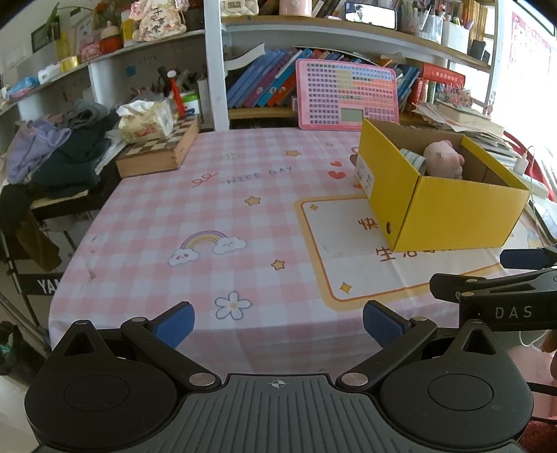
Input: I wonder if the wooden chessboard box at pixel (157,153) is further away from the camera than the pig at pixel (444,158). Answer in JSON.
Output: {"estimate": true}
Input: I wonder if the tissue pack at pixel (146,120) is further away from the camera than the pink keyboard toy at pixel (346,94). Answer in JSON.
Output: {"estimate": false}
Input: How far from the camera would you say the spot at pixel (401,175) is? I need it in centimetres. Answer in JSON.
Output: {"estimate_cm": 29.1}
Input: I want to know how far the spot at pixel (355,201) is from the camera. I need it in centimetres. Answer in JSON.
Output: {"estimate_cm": 41.7}
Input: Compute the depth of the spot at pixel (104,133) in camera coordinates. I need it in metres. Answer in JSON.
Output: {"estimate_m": 0.519}
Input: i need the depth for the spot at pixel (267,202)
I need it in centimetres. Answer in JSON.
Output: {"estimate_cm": 41.3}
